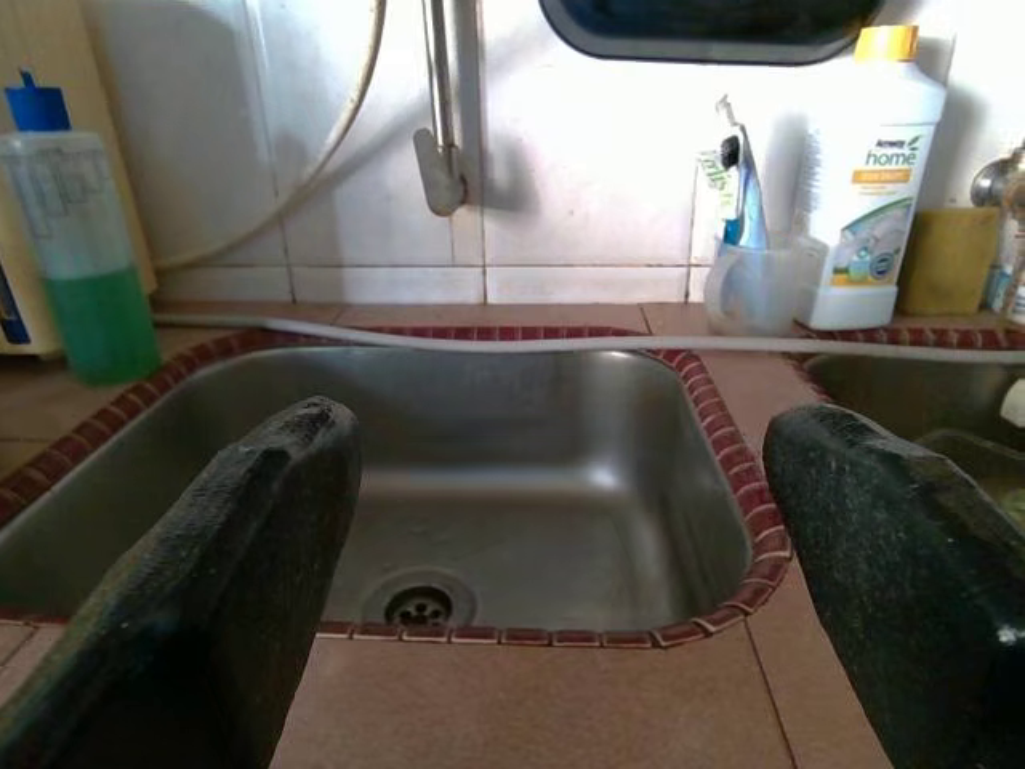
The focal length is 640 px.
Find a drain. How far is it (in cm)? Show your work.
Position in the image: (422, 604)
Endpoints: (386, 605), (452, 605)
Size in pixels = 452 - 386 = 66 px
Real size ≈ 4.9 cm
Distance from the camera = focal length × real size / size in pixels = 640 × 4.9 / 66 = 47.5 cm
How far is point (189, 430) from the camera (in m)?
0.490
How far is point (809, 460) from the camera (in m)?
0.088
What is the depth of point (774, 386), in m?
0.434
